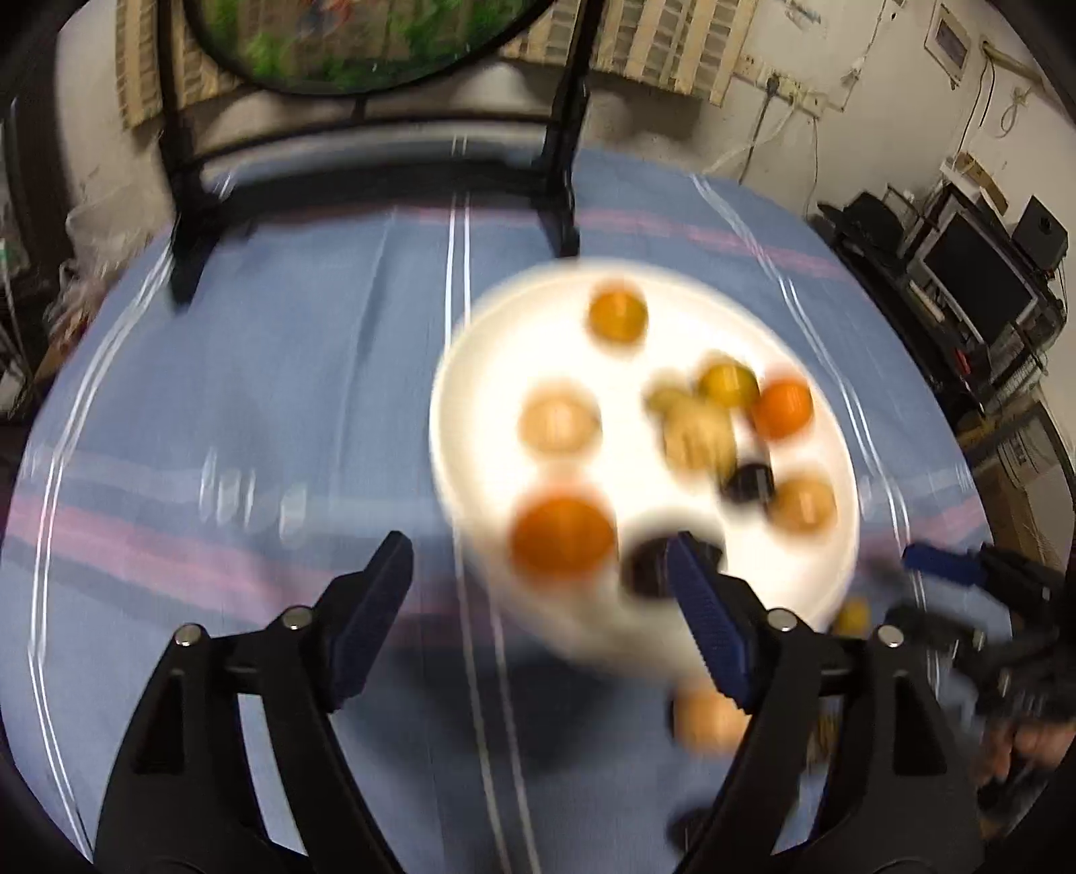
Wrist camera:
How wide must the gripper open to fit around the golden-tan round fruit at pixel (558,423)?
0.039 m
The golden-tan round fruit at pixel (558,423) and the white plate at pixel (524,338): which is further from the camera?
the white plate
